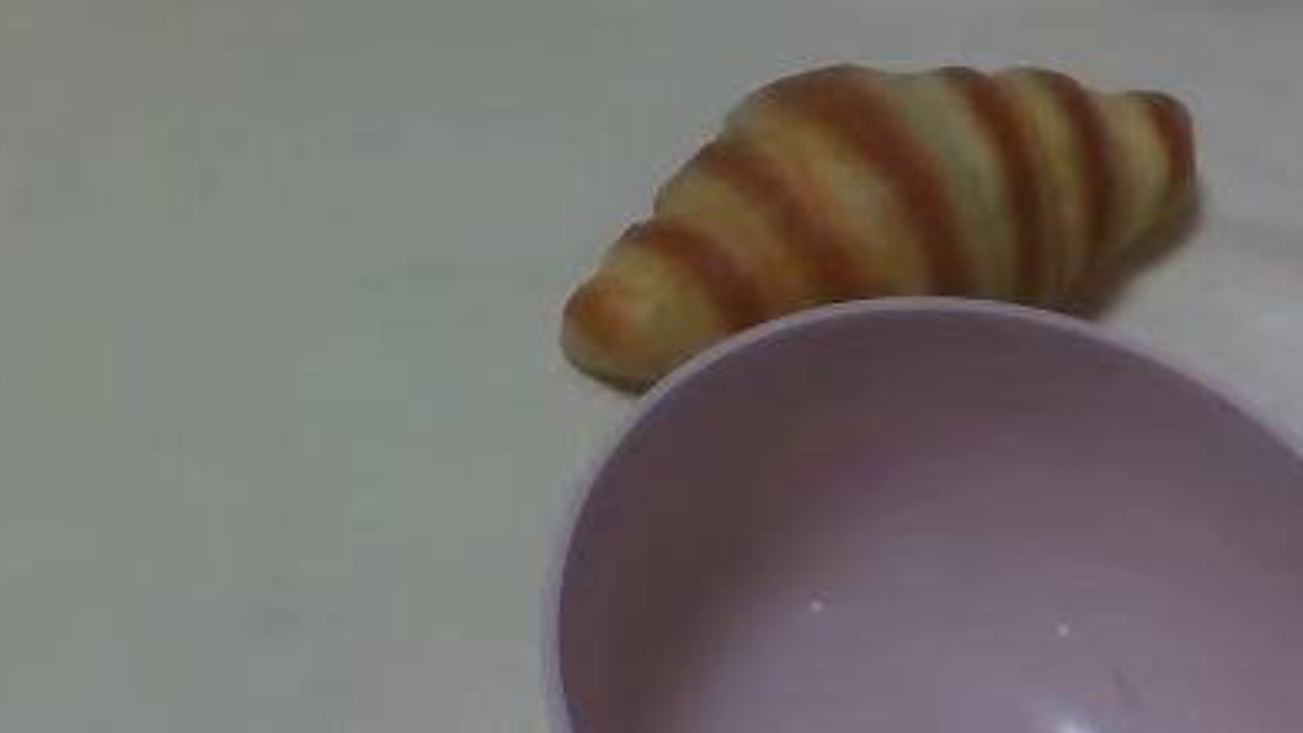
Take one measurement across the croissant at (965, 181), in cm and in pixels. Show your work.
Physical span ≈ 13.7 cm
Endpoints: (604, 256), (1192, 135)
Apparent span = sqrt((1192 - 604)^2 + (256 - 135)^2) = 600 px
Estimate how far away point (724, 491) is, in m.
0.37
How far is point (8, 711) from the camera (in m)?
0.39
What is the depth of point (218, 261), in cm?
46.0
